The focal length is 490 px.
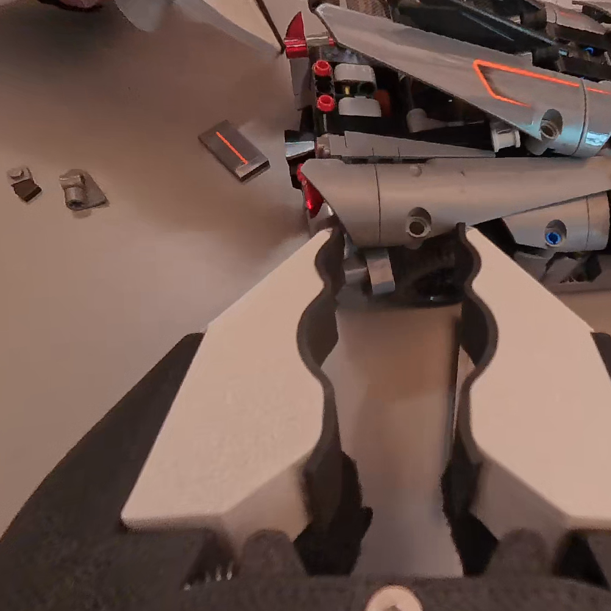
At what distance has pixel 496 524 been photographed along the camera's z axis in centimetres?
7.1

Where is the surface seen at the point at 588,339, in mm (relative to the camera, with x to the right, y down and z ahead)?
(53, 6, 83)

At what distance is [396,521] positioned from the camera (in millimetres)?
167

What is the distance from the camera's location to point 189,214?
22.3cm

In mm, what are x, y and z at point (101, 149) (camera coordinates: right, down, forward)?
(-88, -71, 241)

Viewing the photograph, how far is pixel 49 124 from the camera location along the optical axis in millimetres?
249

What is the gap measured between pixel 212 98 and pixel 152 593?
0.233m

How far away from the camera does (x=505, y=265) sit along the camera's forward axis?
10.6 centimetres

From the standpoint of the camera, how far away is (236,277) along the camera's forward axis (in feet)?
0.687

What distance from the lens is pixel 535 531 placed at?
0.063 meters

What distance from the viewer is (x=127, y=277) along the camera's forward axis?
214mm

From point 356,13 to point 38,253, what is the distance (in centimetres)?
16.0

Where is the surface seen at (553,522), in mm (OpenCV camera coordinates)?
(32, 28, 60)

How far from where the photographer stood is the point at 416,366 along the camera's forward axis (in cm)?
18.7
